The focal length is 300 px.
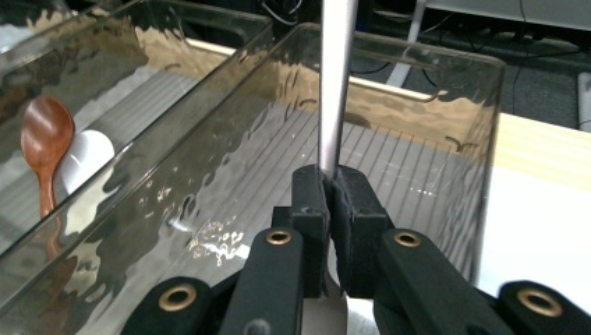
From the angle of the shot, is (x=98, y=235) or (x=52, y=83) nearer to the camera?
(x=98, y=235)

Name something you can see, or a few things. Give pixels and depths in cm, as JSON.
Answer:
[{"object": "metal utensil handle", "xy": [335, 84], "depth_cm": 8.3}]

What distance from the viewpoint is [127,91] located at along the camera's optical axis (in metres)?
0.322

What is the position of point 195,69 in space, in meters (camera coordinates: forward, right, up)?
(0.337, -0.111, 0.110)

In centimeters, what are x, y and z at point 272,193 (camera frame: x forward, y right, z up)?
(23.2, -1.7, -2.0)

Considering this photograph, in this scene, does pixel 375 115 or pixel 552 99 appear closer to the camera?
pixel 375 115

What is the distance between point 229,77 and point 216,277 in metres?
0.140

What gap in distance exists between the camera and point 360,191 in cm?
8.3

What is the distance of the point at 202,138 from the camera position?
0.608ft

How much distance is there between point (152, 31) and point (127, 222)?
25.1 centimetres

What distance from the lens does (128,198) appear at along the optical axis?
148mm

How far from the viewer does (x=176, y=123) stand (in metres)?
0.191

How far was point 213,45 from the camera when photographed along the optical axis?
32.2cm

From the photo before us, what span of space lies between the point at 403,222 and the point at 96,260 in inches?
7.20

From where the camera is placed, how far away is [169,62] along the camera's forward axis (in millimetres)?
350

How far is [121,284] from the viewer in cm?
16.2

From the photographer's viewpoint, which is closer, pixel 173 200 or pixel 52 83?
pixel 173 200

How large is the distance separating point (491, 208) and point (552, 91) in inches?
57.87
